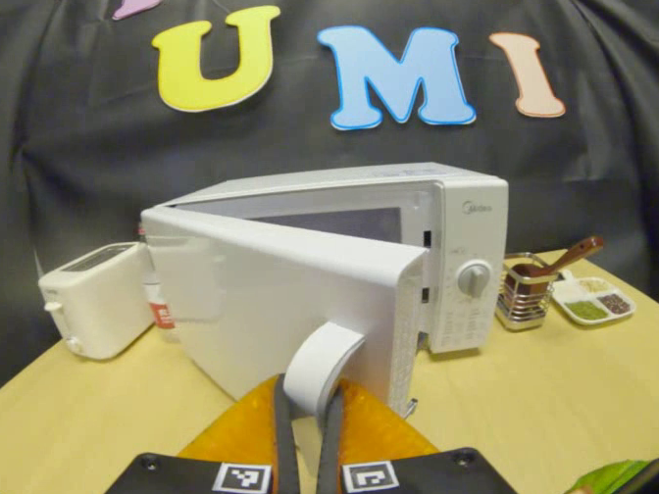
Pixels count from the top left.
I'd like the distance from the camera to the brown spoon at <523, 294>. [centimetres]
42.1
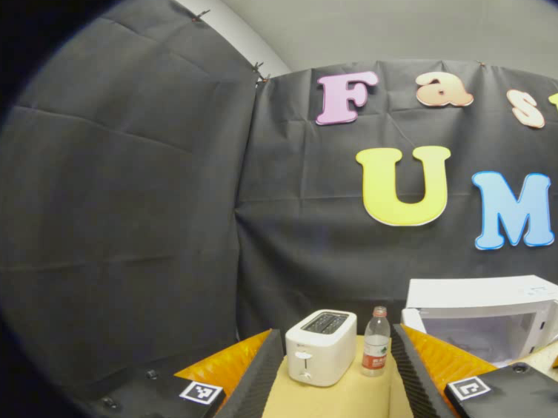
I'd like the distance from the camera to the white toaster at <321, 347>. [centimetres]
41.9
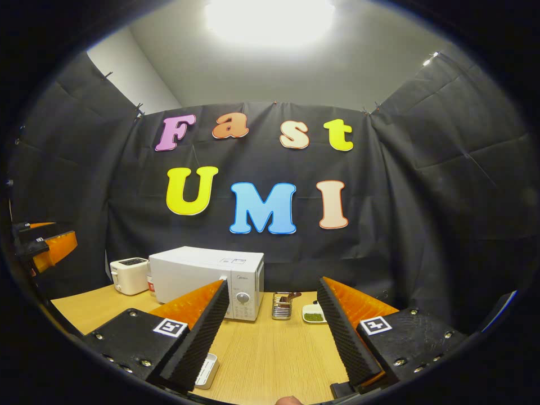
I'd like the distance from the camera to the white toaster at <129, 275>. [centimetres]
52.9
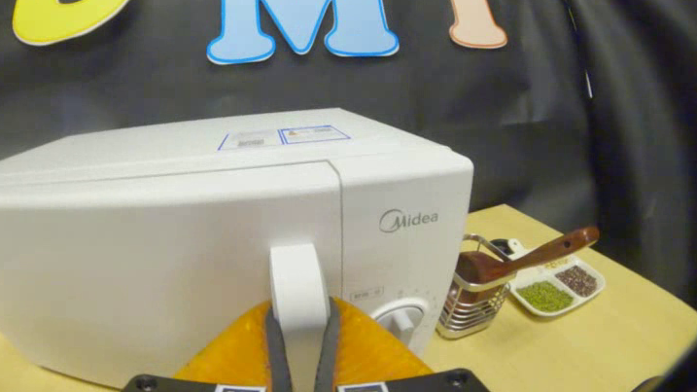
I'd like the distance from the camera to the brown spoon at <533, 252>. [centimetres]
26.2
